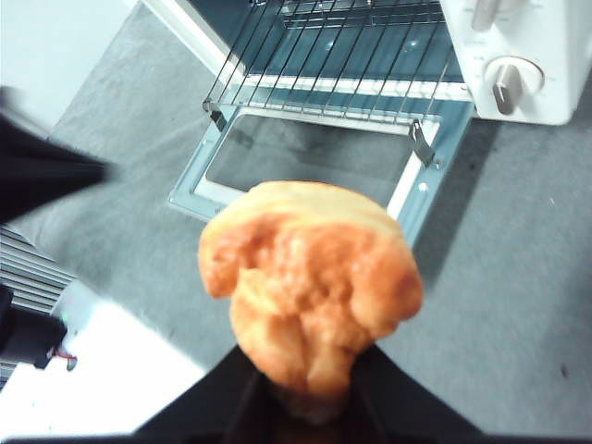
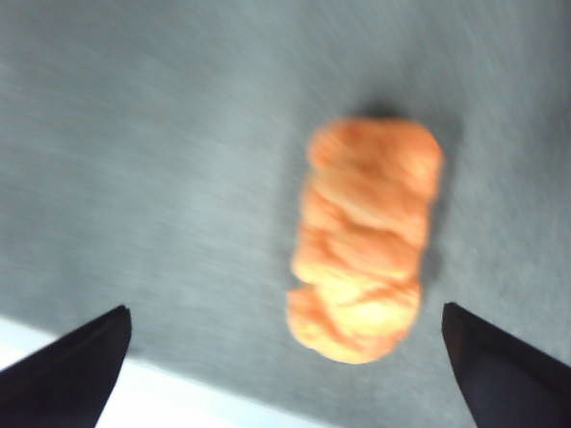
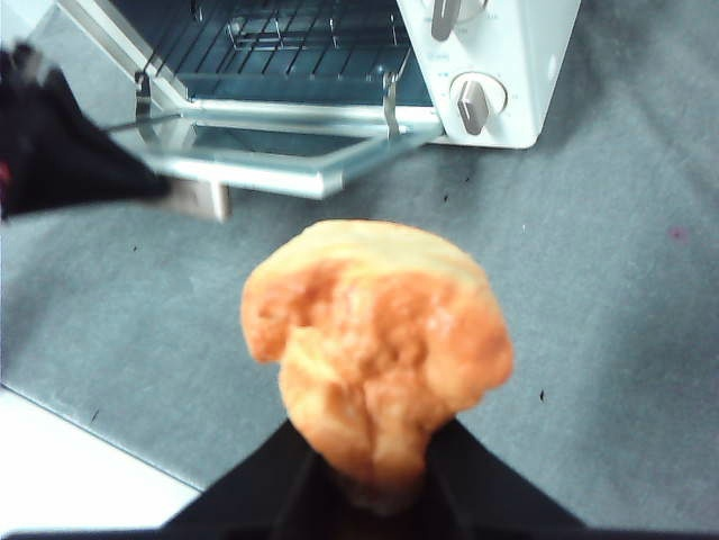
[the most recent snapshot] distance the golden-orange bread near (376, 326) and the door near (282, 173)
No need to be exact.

About 21cm

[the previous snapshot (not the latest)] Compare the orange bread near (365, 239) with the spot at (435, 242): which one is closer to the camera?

The orange bread near (365, 239)

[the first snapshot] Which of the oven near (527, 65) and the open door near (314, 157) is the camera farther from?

The open door

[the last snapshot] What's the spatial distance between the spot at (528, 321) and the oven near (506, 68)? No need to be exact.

About 16cm

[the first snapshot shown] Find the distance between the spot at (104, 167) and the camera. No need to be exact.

About 23cm

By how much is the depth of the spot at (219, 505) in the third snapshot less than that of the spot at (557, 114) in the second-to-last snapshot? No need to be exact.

13cm

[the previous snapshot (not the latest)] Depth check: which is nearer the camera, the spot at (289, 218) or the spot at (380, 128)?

The spot at (380, 128)

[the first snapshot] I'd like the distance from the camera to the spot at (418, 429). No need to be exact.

About 7cm

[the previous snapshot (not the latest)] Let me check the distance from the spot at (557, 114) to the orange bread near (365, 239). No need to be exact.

About 11cm

